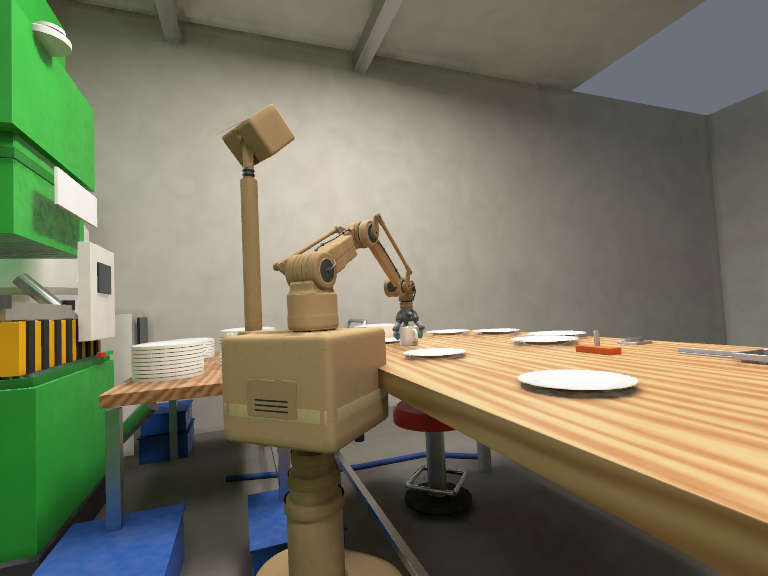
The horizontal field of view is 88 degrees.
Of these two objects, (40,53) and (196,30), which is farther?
(196,30)

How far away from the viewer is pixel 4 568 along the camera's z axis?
151.0 cm

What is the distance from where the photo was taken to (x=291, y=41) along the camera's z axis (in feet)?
13.424

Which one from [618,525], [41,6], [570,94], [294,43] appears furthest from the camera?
[570,94]

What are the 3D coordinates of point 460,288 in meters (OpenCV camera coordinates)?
(0.885, 0.006, 4.588)

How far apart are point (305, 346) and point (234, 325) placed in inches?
119.12

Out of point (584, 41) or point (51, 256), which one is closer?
point (51, 256)

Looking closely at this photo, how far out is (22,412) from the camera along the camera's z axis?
1.590 meters

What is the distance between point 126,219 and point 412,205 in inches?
109.24

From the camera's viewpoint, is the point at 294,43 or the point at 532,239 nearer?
the point at 294,43

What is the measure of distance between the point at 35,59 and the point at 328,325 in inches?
79.85

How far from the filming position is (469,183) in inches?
185.73

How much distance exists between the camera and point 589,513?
1.946 metres

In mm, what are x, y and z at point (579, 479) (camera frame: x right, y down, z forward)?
(234, 229, 475)

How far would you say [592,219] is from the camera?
5343 mm

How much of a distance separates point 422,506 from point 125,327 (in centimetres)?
261.6

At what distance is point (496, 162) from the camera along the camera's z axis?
15.972 feet

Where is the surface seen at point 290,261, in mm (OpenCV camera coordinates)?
(-280, -79, 1188)

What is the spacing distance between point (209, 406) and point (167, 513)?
2.061 metres

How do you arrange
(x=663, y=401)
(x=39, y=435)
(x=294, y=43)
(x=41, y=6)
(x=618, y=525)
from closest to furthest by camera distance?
(x=663, y=401) → (x=39, y=435) → (x=618, y=525) → (x=41, y=6) → (x=294, y=43)

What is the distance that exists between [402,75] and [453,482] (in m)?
4.168

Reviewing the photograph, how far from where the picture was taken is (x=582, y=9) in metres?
3.854

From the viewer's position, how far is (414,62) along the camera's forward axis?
4.566m
